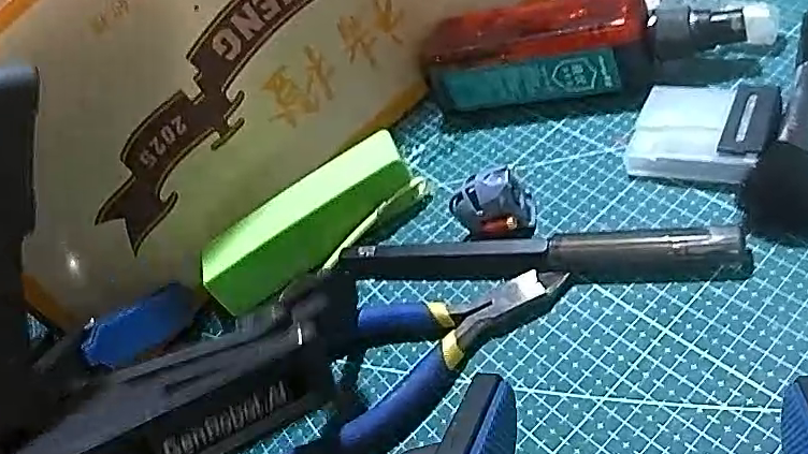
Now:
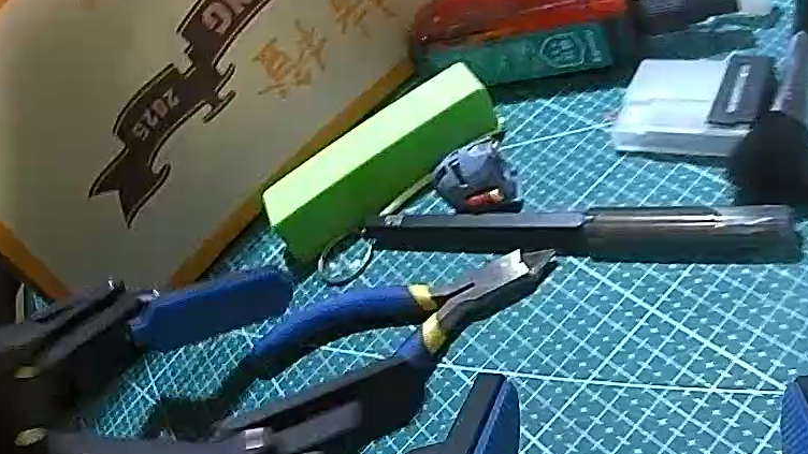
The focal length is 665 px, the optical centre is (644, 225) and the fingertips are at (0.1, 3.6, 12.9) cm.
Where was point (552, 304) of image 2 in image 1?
[568, 323]
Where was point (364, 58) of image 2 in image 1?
[372, 85]
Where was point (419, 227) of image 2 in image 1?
[438, 254]
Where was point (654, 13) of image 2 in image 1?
[664, 40]
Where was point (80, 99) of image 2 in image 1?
[87, 123]
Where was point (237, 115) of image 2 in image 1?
[247, 142]
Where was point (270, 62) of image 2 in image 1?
[278, 90]
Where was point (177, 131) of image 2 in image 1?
[185, 159]
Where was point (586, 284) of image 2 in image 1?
[600, 305]
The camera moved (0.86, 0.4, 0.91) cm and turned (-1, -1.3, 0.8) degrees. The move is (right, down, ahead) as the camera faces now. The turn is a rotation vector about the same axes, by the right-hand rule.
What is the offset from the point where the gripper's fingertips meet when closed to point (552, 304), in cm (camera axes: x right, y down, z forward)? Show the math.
Same point in image 1: (568, 323)
Lens distortion: small
With the camera's turn undone = (568, 323) rotated by (1, 1.3, -0.8) degrees = (585, 312)
Disparity in x = 585 - 552 = 33 px
Pixels from centre = 585 - 644 = -59 px
Depth = (focal length * move right - pixels from centre * move ahead) / disparity = (665 * 0.86 - (-59) * 0.91) / 33 = (571.9 - (-53.69)) / 33 = 625.59 / 33 = 19.0 cm
Right of the camera = (x - centre x) * depth / focal length = (552 - 644) * 19.0 / 665 = -2.6 cm
Down from the camera = (y - centre y) * depth / focal length = (304 - 225) * 19.0 / 665 = 2.3 cm
Offset = (right, down, depth) - fingertips = (-2.6, 2.3, 19.0) - (0.1, 3.6, 12.9) = (-2.7, -1.3, 6.1) cm
Between the fingers? no
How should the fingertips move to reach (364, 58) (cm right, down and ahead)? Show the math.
Same point in image 1: (372, 85)
Lens distortion: too large to triangulate
Depth ~ 26.8 cm
Right of the camera ~ -12.3 cm
Down from the camera ~ -7.4 cm
Offset = (right, down, depth) - fingertips = (-12.3, -7.4, 26.8) - (0.1, 3.6, 12.9) = (-12.4, -11.0, 13.9) cm
Between the fingers? no
